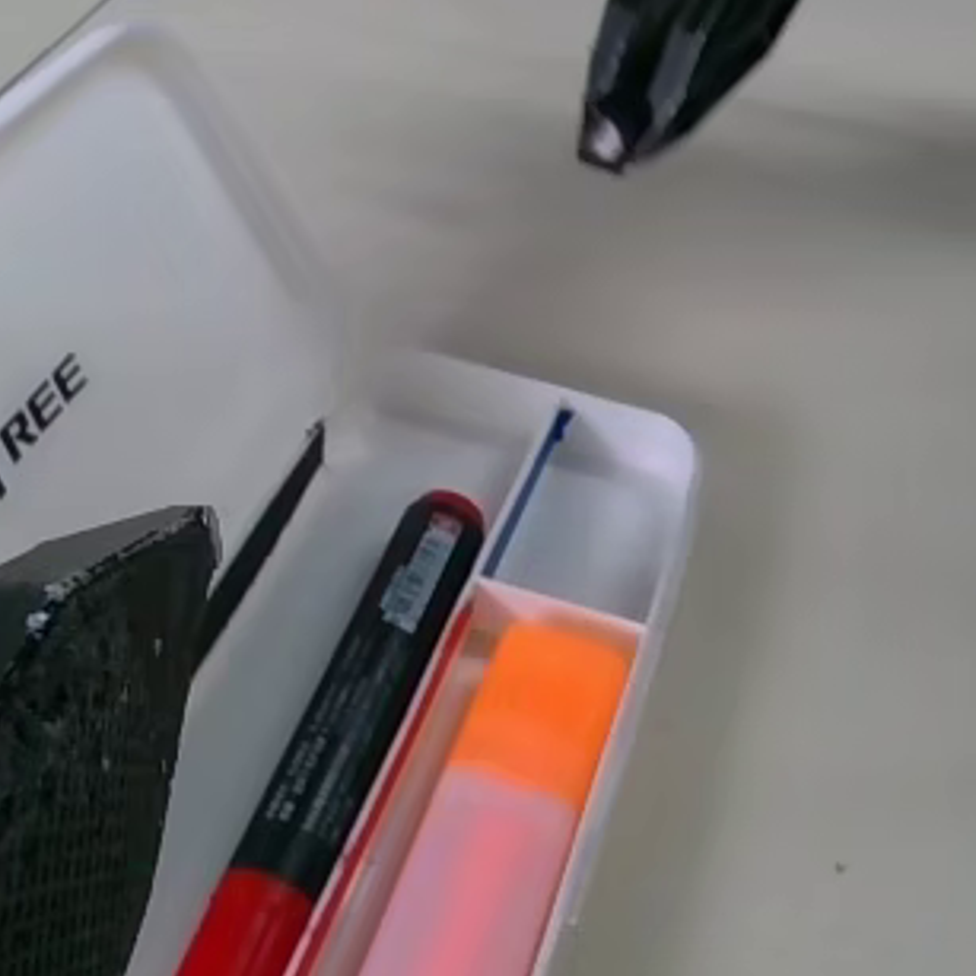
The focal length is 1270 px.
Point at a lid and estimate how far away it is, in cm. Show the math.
Location: (551, 691)
Endpoints: (481, 687), (610, 733)
Span in the image = sqrt((610 - 481)**2 + (733 - 687)**2) = 137 px
True span ~ 2.6 cm
Distance from the camera = focal length * true span / span in the image = 1270 * 2.6 / 137 = 24.1 cm
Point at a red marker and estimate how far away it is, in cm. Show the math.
Location: (290, 850)
Endpoints: (275, 777), (358, 816)
Span in the image = sqrt((358 - 275)**2 + (816 - 777)**2) = 92 px
True span ~ 1.6 cm
Distance from the camera = focal length * true span / span in the image = 1270 * 1.6 / 92 = 22.1 cm
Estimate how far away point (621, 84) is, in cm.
28.4
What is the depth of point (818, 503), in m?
0.303
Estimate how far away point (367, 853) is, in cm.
21.5
